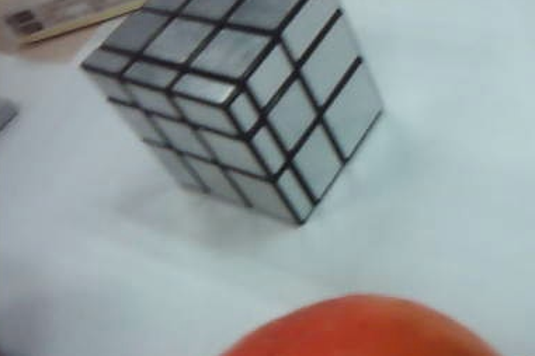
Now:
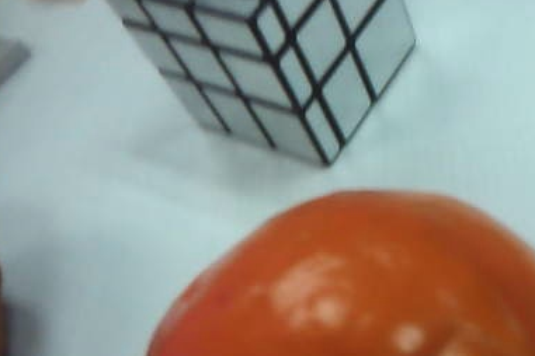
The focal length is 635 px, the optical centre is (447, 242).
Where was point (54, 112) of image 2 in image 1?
[42, 170]
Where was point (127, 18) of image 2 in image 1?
[111, 96]
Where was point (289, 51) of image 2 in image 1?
[262, 128]
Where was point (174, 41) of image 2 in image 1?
[155, 117]
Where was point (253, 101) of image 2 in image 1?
[229, 169]
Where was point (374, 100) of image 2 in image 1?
[344, 162]
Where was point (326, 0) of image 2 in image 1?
[296, 82]
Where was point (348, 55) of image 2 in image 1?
[318, 126]
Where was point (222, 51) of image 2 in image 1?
[200, 128]
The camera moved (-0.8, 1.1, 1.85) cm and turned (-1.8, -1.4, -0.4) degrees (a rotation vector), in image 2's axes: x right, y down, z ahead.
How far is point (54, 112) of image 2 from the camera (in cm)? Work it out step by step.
Match in image 1: (42, 170)
Lens distortion: small
Corrected for the turn = (42, 170) rotated by (1.8, 1.4, 0.4) degrees = (62, 148)
Parallax in y = 148 - 112 = 36 px
Pixels from centre = 148 - 242 = -94 px
Depth = (focal length * move down - pixels from centre * move ahead) / parallax = (635 * 1.1 - (-94) * 1.85) / 36 = (698.5 - (-173.9)) / 36 = 872.4 / 36 = 24.2 cm
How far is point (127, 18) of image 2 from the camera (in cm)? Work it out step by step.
Match in image 1: (111, 96)
Lens distortion: small
Corrected for the turn = (111, 96) rotated by (1.8, 1.4, 0.4) degrees = (129, 75)
Parallax in y = 75 - 18 = 57 px
Pixels from centre = 75 - 242 = -167 px
Depth = (focal length * move down - pixels from centre * move ahead) / parallax = (635 * 1.1 - (-167) * 1.85) / 57 = (698.5 - (-308.95)) / 57 = 1007.45 / 57 = 17.7 cm
